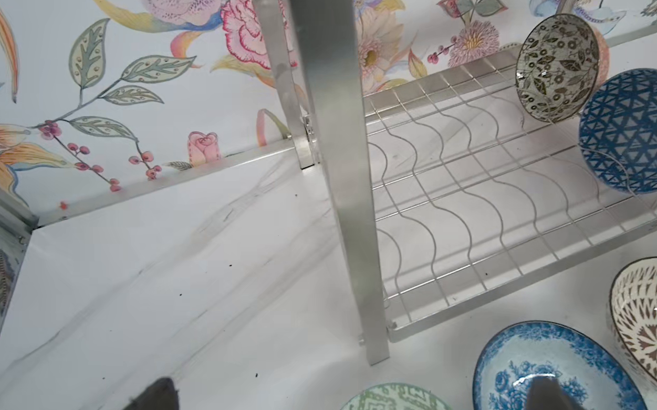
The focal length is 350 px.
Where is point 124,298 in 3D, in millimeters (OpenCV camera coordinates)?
(-235, 101, 431)

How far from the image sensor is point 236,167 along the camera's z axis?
1.731 ft

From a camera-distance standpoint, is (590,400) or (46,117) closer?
(590,400)

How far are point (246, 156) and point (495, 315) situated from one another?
402mm

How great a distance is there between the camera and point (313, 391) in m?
0.336

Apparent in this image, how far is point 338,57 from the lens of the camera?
0.375 feet

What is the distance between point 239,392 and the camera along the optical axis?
0.348m

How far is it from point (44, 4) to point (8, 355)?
35.5 cm

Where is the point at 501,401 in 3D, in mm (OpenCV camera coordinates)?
(147, 155, 292)

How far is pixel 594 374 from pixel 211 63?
1.685ft

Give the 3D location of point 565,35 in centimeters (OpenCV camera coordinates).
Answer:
(29.9, -19.9, 41.9)

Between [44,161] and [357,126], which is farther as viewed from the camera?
[44,161]

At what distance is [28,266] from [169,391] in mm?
516

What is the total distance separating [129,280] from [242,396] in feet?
0.666

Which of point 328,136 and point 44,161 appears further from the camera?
point 44,161

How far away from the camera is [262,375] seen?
1.159 ft

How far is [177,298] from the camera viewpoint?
0.419 m

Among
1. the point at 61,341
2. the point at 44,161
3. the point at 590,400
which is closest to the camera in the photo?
the point at 590,400

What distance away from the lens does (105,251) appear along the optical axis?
475mm

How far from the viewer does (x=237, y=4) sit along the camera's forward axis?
1.424 feet

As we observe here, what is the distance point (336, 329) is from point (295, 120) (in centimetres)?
23.5

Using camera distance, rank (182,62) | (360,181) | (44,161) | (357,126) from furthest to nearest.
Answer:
(44,161) → (182,62) → (360,181) → (357,126)

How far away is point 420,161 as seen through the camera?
42.0cm
